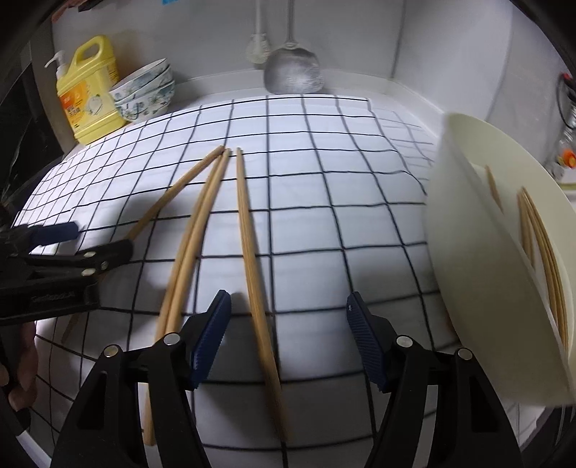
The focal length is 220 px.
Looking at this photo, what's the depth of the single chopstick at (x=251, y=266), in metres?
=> 0.134 metres
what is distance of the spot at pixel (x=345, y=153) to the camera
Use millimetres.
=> 204 millimetres
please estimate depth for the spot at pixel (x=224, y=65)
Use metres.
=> 0.303 metres
